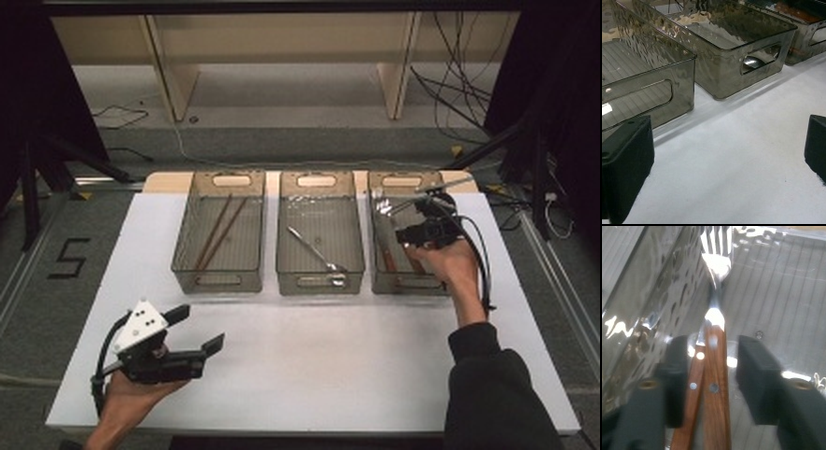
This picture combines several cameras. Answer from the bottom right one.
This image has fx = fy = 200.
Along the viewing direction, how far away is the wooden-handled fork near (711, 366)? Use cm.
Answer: 8.7 cm
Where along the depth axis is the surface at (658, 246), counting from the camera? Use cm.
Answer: 17.2 cm
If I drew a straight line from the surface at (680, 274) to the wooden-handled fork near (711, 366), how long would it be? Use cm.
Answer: 10.1 cm
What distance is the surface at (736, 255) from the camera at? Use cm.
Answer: 22.8 cm
